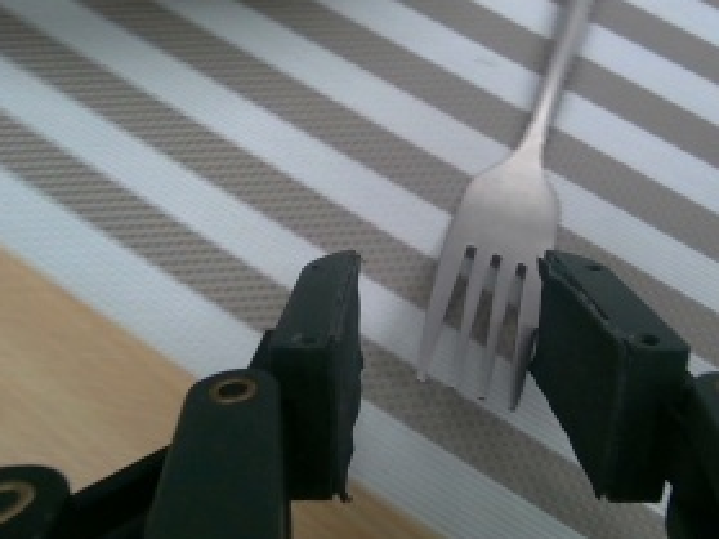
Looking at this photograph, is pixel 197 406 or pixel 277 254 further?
pixel 277 254

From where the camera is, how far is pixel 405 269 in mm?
126

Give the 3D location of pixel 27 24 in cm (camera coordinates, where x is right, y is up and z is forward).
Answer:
(-8.4, 6.2, 14.8)

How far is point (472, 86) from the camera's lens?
0.454 ft

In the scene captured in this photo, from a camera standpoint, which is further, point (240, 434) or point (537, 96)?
point (537, 96)

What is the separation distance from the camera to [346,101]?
138 millimetres

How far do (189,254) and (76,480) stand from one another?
0.051 meters

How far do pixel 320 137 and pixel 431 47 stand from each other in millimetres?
38

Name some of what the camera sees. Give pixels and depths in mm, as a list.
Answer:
- striped placemat (176,122): 138 mm

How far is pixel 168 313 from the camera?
12.5 centimetres

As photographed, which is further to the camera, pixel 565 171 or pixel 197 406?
pixel 565 171

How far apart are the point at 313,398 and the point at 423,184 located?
7.3 centimetres

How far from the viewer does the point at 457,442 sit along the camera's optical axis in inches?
4.53

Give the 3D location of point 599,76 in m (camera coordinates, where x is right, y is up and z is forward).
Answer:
(0.061, 0.049, 0.138)

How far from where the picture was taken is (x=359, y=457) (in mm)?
115

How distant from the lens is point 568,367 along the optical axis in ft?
0.273

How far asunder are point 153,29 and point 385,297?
0.092 meters

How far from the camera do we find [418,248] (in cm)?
12.7
